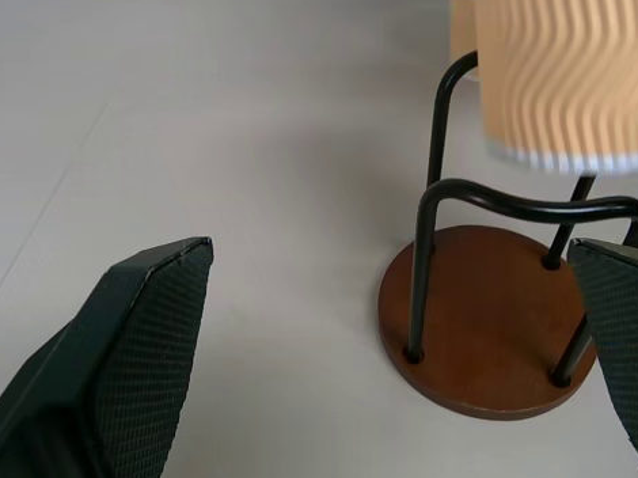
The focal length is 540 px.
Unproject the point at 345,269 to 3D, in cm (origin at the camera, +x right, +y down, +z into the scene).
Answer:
(1.4, 1.5, 27.5)

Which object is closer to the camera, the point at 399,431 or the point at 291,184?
the point at 399,431

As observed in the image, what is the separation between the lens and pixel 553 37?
144 mm

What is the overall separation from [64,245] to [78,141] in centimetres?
9.2

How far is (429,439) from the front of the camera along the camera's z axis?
219 mm

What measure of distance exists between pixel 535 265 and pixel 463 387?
0.244 feet

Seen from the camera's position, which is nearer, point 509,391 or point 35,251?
point 509,391

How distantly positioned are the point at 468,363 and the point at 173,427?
0.165 metres

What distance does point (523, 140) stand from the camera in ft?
0.539

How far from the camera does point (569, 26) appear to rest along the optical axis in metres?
0.140

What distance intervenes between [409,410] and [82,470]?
0.182 metres

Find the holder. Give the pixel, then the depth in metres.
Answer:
(494, 333), 0.231 metres

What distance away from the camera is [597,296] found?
94mm

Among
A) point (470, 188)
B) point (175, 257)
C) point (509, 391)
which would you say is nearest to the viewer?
point (175, 257)

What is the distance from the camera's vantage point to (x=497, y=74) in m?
0.163

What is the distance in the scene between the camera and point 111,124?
376mm

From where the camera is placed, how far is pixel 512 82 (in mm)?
158

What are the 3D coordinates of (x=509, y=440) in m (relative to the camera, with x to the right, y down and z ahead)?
(0.076, 0.081, 0.216)
